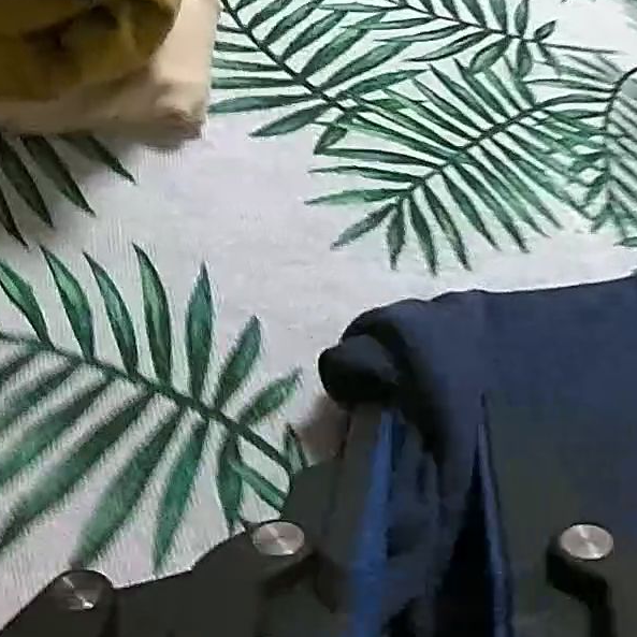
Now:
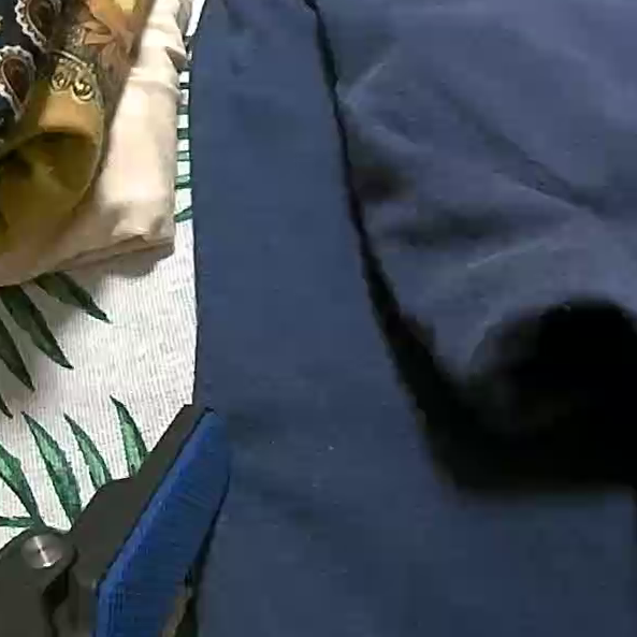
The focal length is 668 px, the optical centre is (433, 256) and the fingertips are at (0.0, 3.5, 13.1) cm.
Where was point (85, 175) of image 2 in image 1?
[151, 47]
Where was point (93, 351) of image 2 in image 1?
[118, 204]
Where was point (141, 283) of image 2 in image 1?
[168, 155]
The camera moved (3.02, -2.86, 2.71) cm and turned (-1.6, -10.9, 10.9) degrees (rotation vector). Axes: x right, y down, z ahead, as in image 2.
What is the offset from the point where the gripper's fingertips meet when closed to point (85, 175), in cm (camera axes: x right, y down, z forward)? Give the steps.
Match in image 1: (151, 47)
Lens distortion: large, but it has little effect on this depth
With the camera's turn undone = (151, 47) rotated by (1.6, 10.9, -10.9) degrees = (256, 83)
Parallax in x = 256 - 85 = 171 px
Pixels from centre = 256 - 433 = -177 px
Depth = (focal length * move right - pixels from centre * move ahead) / parallax = (668 * 3.02 - (-177) * 2.71) / 171 = (2017.36 - (-479.67)) / 171 = 2497.03 / 171 = 14.6 cm
Right of the camera ≈ -8.5 cm
Down from the camera ≈ -2.0 cm
From the fingertips = (right, down, depth) - fingertips = (-8.5, -2.0, 14.6) - (0.0, 3.5, 13.1) = (-8.5, -5.5, 1.5) cm
Is that point where the fingertips would close? no
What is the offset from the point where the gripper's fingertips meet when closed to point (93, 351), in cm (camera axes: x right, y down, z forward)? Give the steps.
Match in image 1: (118, 204)
Lens distortion: large, but it has little effect on this depth
With the camera's turn undone = (118, 204) rotated by (1.6, 10.9, -10.9) degrees = (256, 234)
Parallax in x = 256 - 93 = 163 px
Pixels from centre = 256 - 433 = -177 px
Depth = (focal length * move right - pixels from centre * move ahead) / parallax = (668 * 3.02 - (-177) * 2.71) / 163 = (2017.36 - (-479.67)) / 163 = 2497.03 / 163 = 15.3 cm
Right of the camera ≈ -8.6 cm
Down from the camera ≈ 2.4 cm
From the fingertips = (right, down, depth) - fingertips = (-8.6, 2.4, 15.3) - (0.0, 3.5, 13.1) = (-8.6, -1.1, 2.2) cm
Is that point where the fingertips would close? no
